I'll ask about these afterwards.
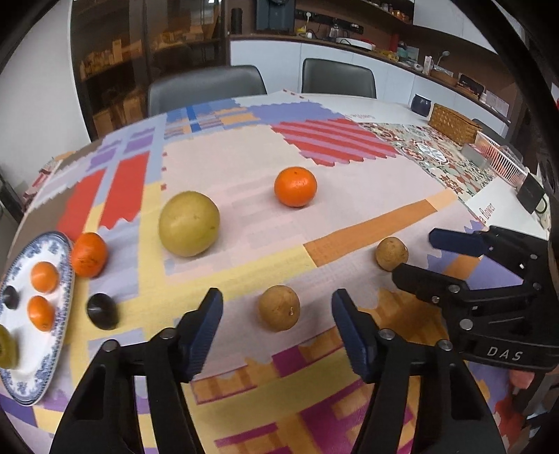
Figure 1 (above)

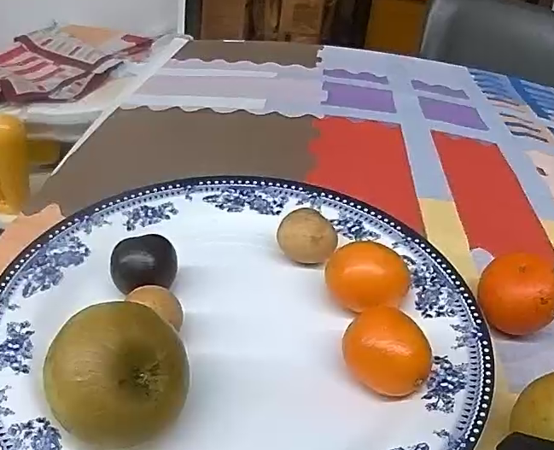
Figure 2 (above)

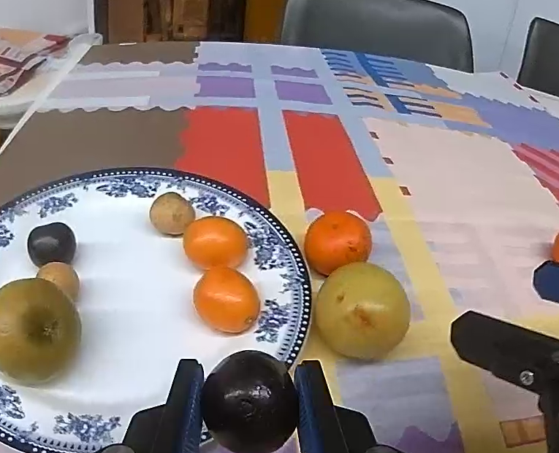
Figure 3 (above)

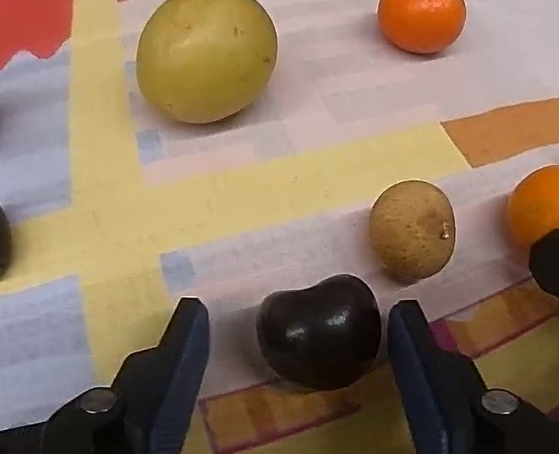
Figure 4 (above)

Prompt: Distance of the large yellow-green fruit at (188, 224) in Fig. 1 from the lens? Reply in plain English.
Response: Somewhere near 137 mm.

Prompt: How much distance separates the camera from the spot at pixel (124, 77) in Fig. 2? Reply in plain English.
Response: It's 1210 mm away.

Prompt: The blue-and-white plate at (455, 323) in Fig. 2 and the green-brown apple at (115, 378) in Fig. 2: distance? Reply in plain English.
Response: My estimate is 141 mm.

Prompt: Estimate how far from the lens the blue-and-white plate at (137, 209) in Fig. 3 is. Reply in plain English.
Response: About 292 mm.

